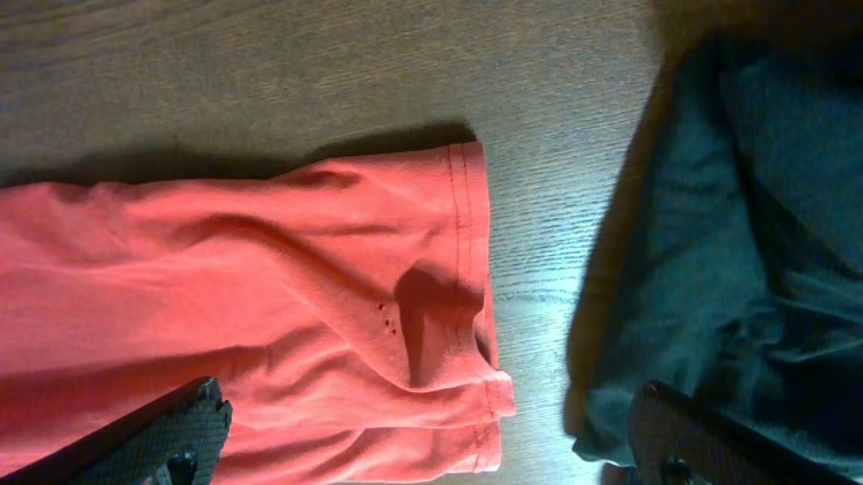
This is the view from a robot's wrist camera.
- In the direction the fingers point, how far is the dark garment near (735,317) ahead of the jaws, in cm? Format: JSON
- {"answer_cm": 11}
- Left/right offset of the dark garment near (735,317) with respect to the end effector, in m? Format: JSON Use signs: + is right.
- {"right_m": 0.15}
